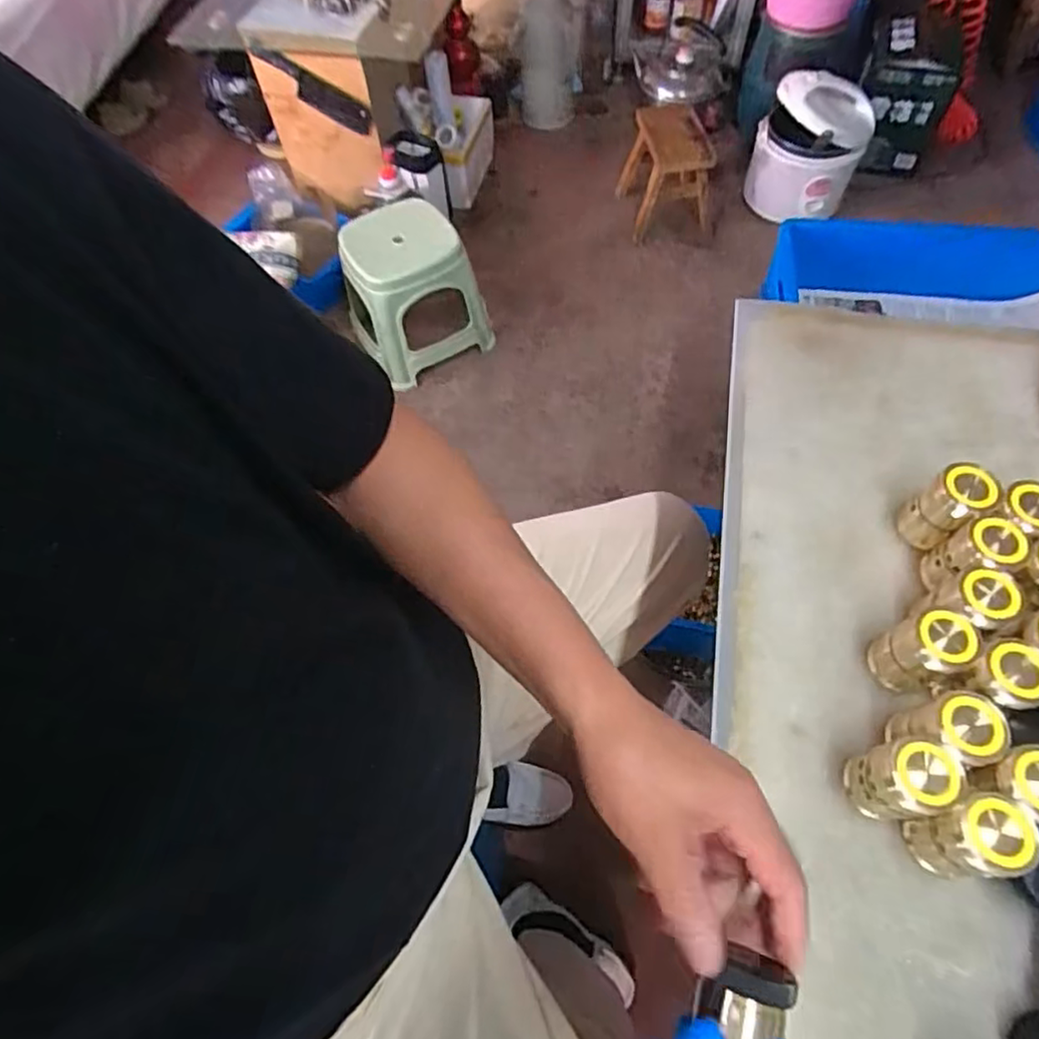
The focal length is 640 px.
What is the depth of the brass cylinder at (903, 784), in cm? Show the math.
Opposite edges: (844, 790), (965, 769)
Physical size ≈ 6.9 cm
Size in the image = sqrt((965 - 844)^2 + (790 - 769)^2) = 123 px
Distance = focal length * physical size / size in the image = 640 * 6.9 / 123 = 35.9 cm
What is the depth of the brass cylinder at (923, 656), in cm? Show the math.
Opposite edges: (868, 669), (979, 631)
Physical size ≈ 7.3 cm
Size in the image = sqrt((979 - 868)^2 + (669 - 631)^2) = 117 px
Distance = focal length * physical size / size in the image = 640 * 7.3 / 117 = 39.9 cm
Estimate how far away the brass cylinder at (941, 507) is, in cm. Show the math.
Opposite edges: (898, 534), (991, 474)
Physical size ≈ 7.7 cm
Size in the image = sqrt((991 - 898)^2 + (534 - 474)^2) = 111 px
Distance = focal length * physical size / size in the image = 640 * 7.7 / 111 = 44.4 cm
